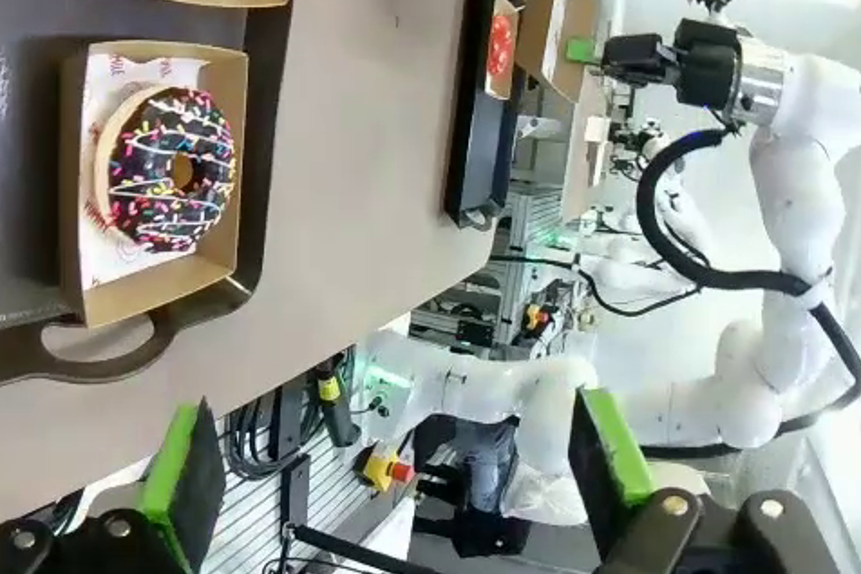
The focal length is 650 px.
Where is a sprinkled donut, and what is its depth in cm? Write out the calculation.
Location: (165, 158)
Edges: (164, 87), (164, 250)
Span in pixels = 250 - 87 = 163 px
Real span ≈ 9.1 cm
Distance = focal length * real span / span in pixels = 650 * 9.1 / 163 = 36.3 cm
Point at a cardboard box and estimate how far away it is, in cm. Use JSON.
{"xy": [116, 299], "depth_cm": 33.9}
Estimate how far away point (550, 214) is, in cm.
300.6
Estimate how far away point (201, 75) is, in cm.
38.0
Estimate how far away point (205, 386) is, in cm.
46.5
